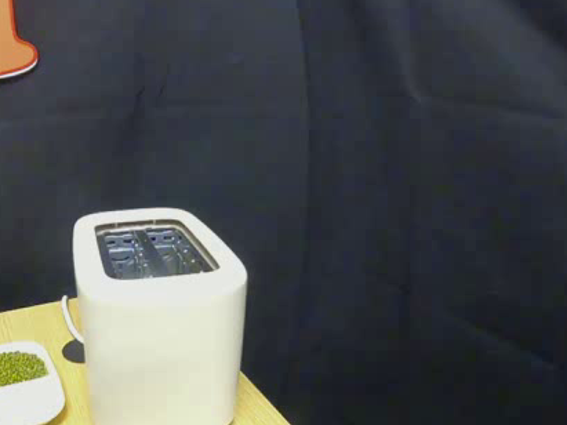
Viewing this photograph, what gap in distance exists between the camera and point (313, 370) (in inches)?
36.42

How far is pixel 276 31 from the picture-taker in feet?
2.654

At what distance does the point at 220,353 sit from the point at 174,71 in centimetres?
56.8

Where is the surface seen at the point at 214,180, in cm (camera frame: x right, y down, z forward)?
(-11.9, -6.5, 78.1)

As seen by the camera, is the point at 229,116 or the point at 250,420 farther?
the point at 229,116

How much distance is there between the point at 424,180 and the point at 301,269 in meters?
0.359

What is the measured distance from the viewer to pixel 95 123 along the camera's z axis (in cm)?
64.0

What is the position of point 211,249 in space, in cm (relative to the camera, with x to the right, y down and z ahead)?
(-6.1, 3.5, 37.0)

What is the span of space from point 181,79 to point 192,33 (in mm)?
101

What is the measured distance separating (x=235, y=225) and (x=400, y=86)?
0.428m

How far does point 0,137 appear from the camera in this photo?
0.550 m

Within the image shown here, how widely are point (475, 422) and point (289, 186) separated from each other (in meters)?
0.603

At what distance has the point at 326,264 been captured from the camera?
0.893 metres

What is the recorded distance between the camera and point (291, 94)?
0.851 meters

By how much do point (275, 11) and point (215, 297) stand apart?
723 mm

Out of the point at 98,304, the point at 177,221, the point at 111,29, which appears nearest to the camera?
the point at 98,304

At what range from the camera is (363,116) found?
2.615ft

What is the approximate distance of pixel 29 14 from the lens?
0.539m

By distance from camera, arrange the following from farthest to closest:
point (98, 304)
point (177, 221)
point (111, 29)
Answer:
point (111, 29)
point (177, 221)
point (98, 304)

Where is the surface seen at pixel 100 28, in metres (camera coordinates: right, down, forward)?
(-0.249, -0.351, 0.619)

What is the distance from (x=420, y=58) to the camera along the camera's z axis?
2.288 ft

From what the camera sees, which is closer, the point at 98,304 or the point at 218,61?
the point at 98,304

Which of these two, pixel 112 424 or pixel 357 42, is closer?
pixel 112 424
